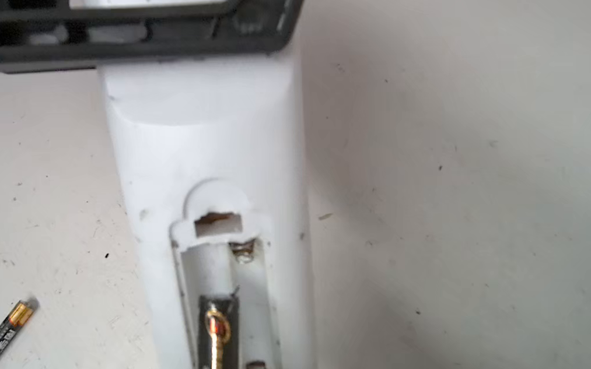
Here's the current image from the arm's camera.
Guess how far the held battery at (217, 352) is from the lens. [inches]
3.4

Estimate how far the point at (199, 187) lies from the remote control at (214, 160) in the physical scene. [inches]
0.3

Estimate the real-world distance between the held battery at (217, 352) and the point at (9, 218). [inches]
9.2

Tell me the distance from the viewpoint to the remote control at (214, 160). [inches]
3.7

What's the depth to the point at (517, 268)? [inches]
9.0

